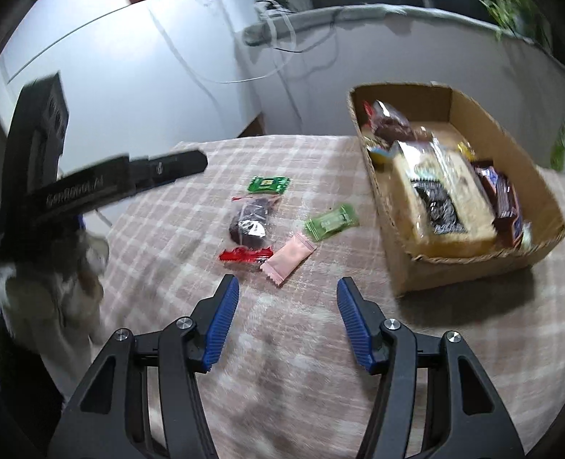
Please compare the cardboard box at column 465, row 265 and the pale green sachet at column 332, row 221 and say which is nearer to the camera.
The cardboard box

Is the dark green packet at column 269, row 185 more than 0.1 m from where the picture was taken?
Yes

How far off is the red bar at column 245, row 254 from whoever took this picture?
19.1 cm

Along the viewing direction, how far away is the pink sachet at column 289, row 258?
18.1 cm

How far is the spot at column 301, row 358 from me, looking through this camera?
13.8 cm

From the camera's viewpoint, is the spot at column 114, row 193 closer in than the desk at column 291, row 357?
Yes

